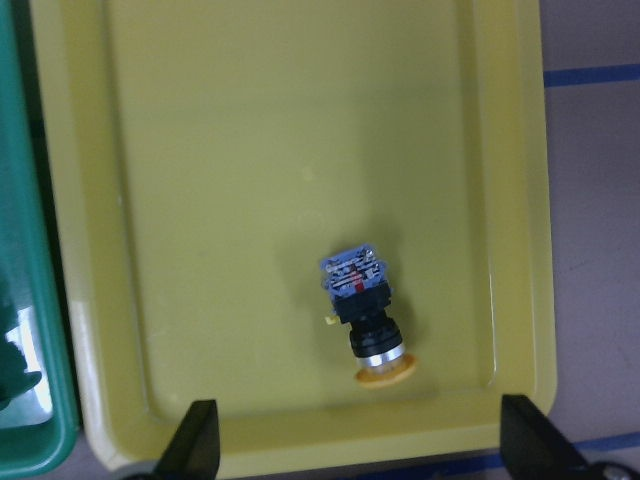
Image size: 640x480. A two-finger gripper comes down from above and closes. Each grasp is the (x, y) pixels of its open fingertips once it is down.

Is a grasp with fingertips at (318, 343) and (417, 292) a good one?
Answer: Yes

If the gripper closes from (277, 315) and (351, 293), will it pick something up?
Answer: No

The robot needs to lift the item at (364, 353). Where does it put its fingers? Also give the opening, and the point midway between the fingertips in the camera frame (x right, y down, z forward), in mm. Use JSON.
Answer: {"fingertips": [[318, 324], [407, 292]], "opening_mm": 56, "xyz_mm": [24, 40, 274]}

